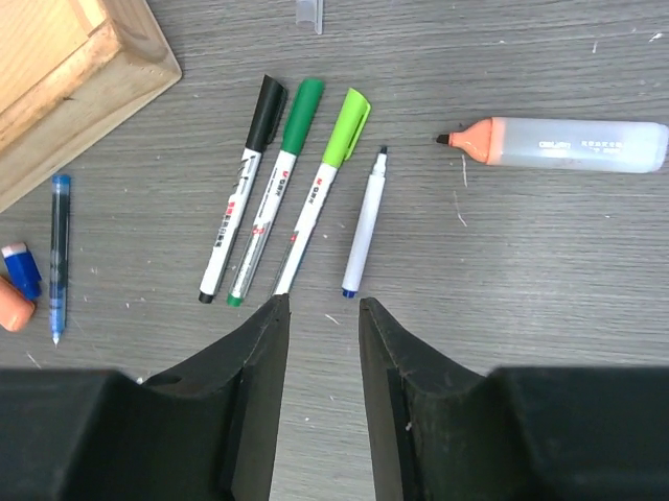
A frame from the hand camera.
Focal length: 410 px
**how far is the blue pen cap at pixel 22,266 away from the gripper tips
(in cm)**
About 25.2 cm

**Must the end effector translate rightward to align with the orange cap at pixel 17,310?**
No

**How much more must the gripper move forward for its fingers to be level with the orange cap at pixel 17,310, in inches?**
About 2.8 in

